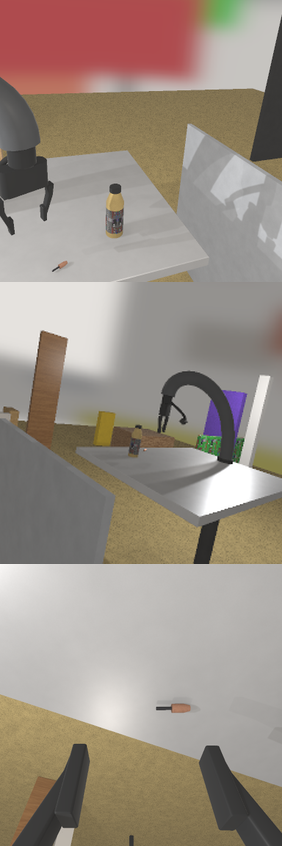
Can you tell how far the plug at 175,708 is from the camera? A rough figure will do. Reply in plain English. Answer: From the viewpoint of this photo, the plug at 175,708 is 23cm away.
Report the depth value at the surface at 215,623. A rough figure will do. Reply in plain English. Answer: The range from the camera to the surface at 215,623 is 18cm.
Which is farther from the spot the photo was taken from, the surface at 157,721 or the surface at 73,594? Reply in plain English. Answer: Looking at the surface at 157,721 and the surface at 73,594, the one further back is the surface at 157,721.
How far does the surface at 148,589 lie from the point of view of this shot? A rough figure will do. Reply in plain English. Answer: Looking through the camera, the surface at 148,589 is about 16cm away.
Which is farther away in this picture, the surface at 169,591 or the surface at 130,793? Reply in plain English. Answer: Of the two, the surface at 169,591 and the surface at 130,793, the farther is the surface at 130,793.
distance from camera to the surface at 232,589? A rough figure will do. Reply in plain English. Answer: Looking through the camera, the surface at 232,589 is about 16cm away.
